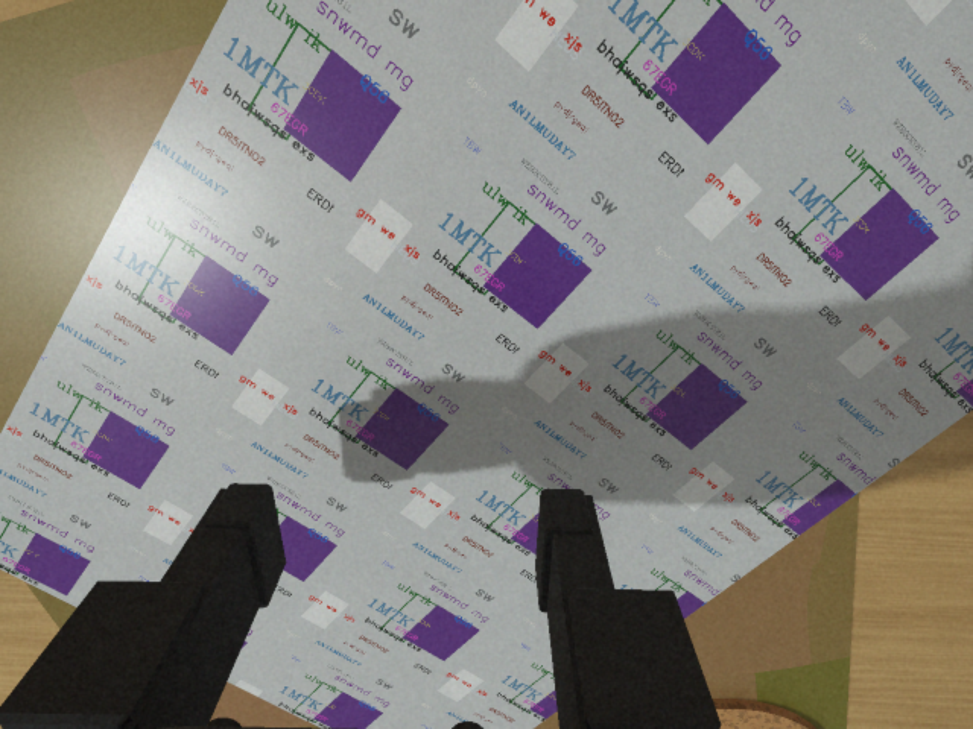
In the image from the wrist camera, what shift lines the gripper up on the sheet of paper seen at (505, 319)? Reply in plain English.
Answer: The planar move that aligns the end effector with the sheet of paper seen at (505, 319) is 2.4 centimeters right and 4.4 centimeters up.
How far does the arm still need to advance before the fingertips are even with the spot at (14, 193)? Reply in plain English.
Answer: Ignoring sideways offset, the spot at (14, 193) is ahead of the fingertips along the gripper's axis by 3.3 centimeters.
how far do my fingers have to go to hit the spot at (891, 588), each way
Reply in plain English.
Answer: Reaching the spot at (891, 588) means the fingers travel 15.4 centimeters right, 5.0 centimeters down and 2.7 centimeters forward.
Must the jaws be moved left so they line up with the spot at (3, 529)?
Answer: yes
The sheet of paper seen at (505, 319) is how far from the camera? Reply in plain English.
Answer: Seen from the camera, the sheet of paper seen at (505, 319) lies at a depth of 15.4 centimeters.
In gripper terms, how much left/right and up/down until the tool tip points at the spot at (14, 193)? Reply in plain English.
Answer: In the plane at right angles to the fingers, the tool must move to align with the spot at (14, 193) by 9.7 centimeters left and 7.6 centimeters up.
